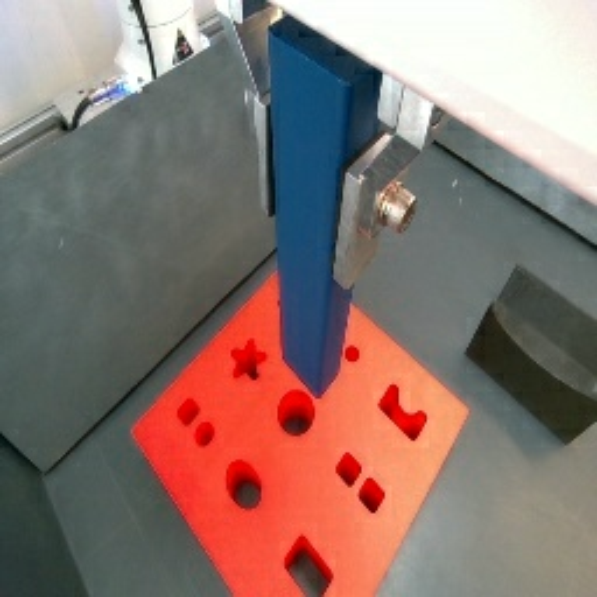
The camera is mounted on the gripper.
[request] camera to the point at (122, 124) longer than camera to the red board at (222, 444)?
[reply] yes
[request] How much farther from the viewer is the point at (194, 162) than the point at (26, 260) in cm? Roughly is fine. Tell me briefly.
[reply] 8 centimeters more distance.
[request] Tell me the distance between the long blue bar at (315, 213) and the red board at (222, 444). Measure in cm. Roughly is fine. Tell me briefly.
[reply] Around 25 centimeters, point to point.
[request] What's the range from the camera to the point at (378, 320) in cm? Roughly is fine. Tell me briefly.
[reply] Roughly 45 centimeters.
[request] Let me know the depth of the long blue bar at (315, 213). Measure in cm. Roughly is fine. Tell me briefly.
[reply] 13 centimeters or so.
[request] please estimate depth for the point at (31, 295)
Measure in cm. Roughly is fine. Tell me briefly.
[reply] About 36 centimeters.
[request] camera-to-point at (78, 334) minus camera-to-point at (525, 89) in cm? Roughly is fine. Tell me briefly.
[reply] 32 centimeters behind.
